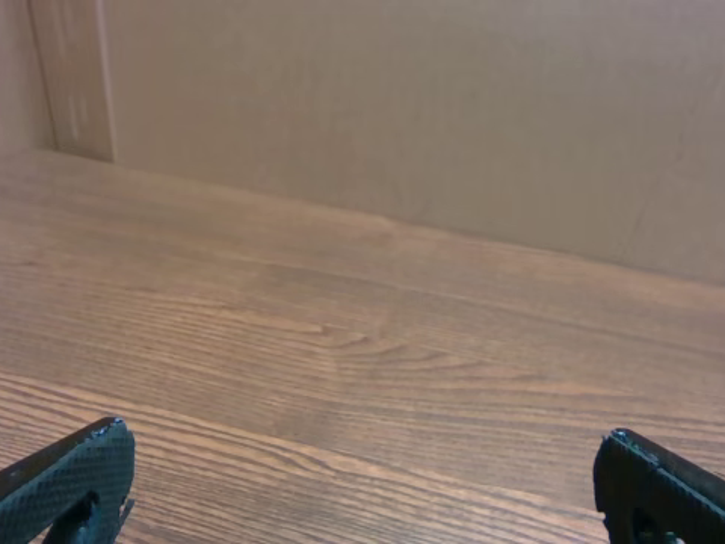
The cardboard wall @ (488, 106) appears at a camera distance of 21.4 in.
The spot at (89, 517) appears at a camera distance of 3.3 in.
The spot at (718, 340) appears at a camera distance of 18.6 in.
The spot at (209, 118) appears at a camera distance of 24.0 in.
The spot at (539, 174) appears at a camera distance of 22.4 in.
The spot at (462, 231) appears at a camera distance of 24.2 in.
